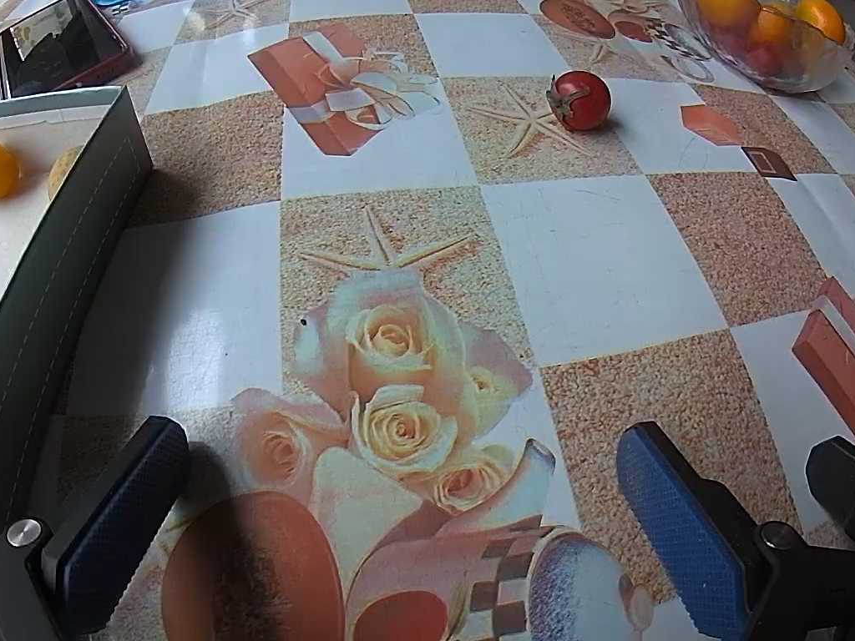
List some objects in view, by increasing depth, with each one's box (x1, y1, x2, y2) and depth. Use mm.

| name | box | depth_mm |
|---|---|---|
| red cherry tomato | [547, 70, 610, 131] | 170 |
| orange fruit | [746, 2, 792, 48] | 187 |
| red cherry tomato | [742, 44, 782, 76] | 206 |

